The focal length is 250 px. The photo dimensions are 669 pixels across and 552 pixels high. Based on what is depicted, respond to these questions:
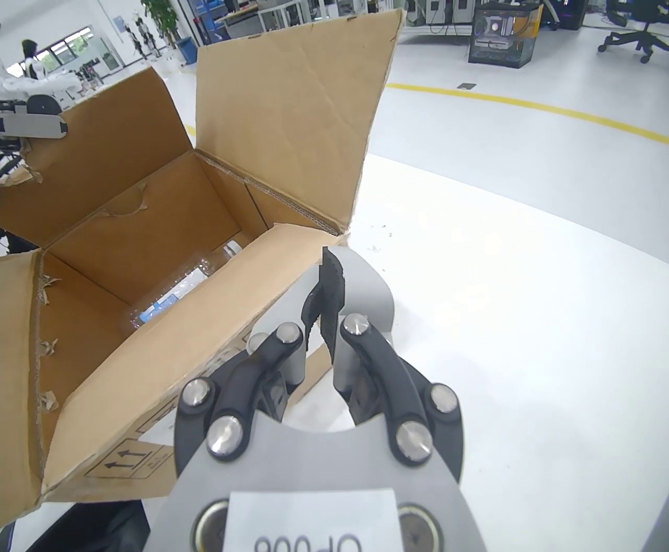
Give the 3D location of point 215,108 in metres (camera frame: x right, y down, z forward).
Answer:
(-0.128, -0.182, 0.279)

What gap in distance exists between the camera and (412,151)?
5.042ft

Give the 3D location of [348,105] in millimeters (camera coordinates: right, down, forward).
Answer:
(13, -100, 152)

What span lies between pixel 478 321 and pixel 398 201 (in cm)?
22.5

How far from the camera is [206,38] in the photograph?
4.422 m

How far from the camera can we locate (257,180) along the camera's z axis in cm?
24.9

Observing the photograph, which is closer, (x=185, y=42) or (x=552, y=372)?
(x=552, y=372)

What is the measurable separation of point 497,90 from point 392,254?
224.3cm

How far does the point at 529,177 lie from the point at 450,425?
157.7cm

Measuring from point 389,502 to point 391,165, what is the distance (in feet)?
1.632

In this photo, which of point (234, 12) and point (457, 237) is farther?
point (234, 12)

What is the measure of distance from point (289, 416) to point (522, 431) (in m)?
0.221

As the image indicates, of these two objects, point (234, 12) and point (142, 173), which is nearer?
point (142, 173)

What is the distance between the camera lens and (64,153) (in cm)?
23.6

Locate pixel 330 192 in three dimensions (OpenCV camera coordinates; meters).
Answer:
(0.002, -0.053, 0.180)

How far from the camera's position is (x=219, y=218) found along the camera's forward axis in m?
0.401

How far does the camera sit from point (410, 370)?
7.7cm

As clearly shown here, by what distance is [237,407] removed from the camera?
6.2cm

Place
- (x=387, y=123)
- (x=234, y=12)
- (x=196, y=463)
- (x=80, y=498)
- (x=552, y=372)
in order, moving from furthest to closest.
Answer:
1. (x=234, y=12)
2. (x=387, y=123)
3. (x=552, y=372)
4. (x=80, y=498)
5. (x=196, y=463)

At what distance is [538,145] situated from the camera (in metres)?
1.321

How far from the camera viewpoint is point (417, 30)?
2.602 meters

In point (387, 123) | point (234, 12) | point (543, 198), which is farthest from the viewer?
point (234, 12)

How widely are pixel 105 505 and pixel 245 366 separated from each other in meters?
0.807
